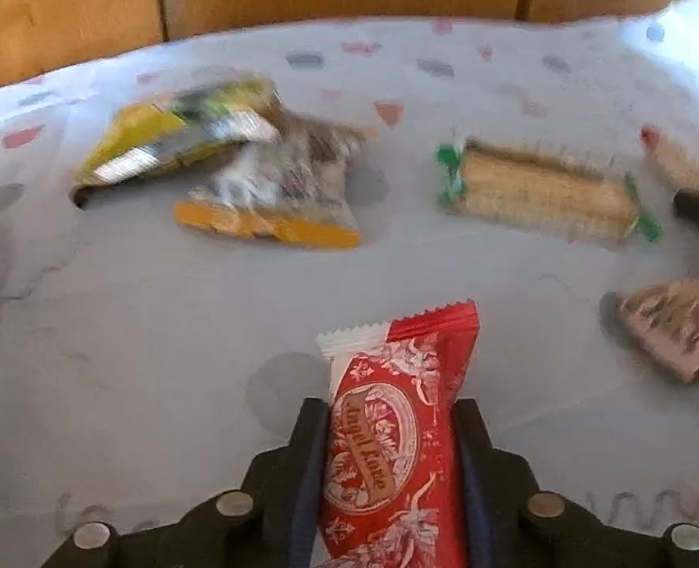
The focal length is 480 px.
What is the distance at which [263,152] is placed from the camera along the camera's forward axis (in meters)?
0.180

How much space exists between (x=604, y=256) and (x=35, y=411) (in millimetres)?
235

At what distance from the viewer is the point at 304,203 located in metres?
0.183

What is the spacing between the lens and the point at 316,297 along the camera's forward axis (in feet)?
0.566

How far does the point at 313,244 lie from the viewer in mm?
190

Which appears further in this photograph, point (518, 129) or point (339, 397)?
point (518, 129)

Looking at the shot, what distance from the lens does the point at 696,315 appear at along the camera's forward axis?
134 mm

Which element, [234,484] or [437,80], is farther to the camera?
[437,80]

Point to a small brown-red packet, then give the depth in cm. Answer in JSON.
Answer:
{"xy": [697, 327], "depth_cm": 13.3}

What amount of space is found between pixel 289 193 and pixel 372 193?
5.3cm

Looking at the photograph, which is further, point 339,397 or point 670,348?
point 670,348

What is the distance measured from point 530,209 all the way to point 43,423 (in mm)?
212

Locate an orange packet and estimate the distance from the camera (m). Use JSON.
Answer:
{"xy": [235, 163], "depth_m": 0.185}

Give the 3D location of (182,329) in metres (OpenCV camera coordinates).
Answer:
(-0.058, 0.016, 0.159)

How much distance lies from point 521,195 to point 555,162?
0.038m

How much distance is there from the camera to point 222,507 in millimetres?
78

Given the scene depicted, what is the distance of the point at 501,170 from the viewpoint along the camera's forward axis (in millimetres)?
211

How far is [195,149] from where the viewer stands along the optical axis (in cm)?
19.6

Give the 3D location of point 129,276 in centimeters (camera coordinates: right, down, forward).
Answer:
(-8.7, -0.3, 17.5)
